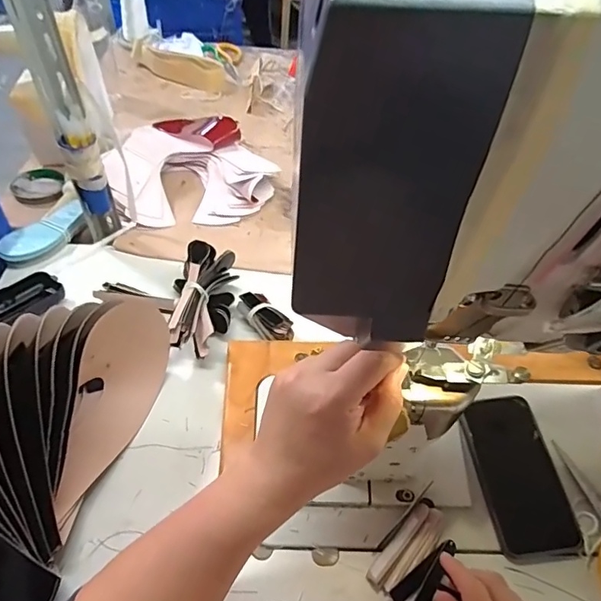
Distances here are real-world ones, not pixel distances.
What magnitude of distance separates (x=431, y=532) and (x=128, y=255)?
0.514 meters

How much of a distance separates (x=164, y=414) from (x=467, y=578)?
33.0cm

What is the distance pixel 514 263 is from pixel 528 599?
367 mm

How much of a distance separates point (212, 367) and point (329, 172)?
425mm

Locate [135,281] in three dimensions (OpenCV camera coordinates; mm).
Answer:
(-216, -20, 623)

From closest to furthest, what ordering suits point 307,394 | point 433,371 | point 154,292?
point 307,394
point 433,371
point 154,292

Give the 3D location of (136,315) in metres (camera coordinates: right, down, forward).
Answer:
(-0.172, 0.019, 0.496)

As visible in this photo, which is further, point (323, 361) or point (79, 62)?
point (79, 62)

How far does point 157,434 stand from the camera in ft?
1.569

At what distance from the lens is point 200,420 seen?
0.497m

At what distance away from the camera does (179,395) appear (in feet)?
1.694

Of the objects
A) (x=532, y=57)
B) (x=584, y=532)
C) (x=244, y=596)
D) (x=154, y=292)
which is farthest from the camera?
(x=154, y=292)

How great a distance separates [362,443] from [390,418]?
2.4 centimetres

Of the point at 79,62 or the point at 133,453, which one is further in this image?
the point at 79,62

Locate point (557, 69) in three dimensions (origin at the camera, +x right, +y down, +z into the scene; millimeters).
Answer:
(60, -53, 121)

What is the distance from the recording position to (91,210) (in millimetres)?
663

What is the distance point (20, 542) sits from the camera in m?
0.351

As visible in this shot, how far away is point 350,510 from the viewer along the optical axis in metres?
0.429

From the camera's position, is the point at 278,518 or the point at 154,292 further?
the point at 154,292

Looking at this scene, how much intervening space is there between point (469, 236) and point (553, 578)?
0.397 m

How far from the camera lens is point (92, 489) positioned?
16.75 inches

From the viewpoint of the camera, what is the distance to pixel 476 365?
30.9 centimetres

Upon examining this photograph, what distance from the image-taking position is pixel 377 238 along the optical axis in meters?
0.176
